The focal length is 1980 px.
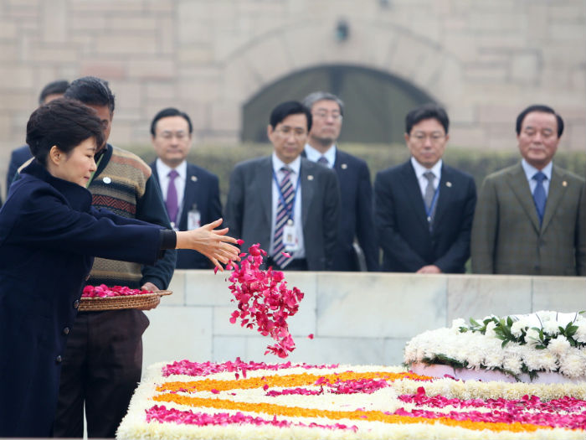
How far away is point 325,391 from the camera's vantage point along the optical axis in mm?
10386

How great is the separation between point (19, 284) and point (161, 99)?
62.3ft

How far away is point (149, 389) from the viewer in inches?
391

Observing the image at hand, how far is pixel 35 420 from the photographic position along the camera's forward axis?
8483 millimetres

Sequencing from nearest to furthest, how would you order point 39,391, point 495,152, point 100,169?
point 39,391
point 100,169
point 495,152

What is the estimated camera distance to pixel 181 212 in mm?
16387

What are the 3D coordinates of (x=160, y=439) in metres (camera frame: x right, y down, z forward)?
(-0.54, 0.89, 8.04)

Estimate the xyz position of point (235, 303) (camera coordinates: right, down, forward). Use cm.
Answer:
(-45, 66, 1556)

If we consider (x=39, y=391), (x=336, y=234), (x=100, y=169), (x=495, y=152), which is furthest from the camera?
(x=495, y=152)

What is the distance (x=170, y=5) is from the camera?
90.2 ft

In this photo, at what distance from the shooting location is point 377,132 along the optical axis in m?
29.6

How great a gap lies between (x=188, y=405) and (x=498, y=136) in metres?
18.7

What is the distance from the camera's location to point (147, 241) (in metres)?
8.88

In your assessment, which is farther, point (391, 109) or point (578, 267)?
point (391, 109)

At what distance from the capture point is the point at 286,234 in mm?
15458

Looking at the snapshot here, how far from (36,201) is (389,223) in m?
8.14

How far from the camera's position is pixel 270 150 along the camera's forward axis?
25464 millimetres

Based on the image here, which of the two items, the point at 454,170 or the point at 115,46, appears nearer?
the point at 454,170

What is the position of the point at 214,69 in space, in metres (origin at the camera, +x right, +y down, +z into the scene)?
(-1.09, -2.09, 27.49)

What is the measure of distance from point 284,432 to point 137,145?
61.2 feet

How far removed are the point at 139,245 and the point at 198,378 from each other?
2.23 m

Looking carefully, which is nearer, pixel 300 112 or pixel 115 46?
pixel 300 112

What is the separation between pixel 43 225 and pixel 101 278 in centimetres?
186
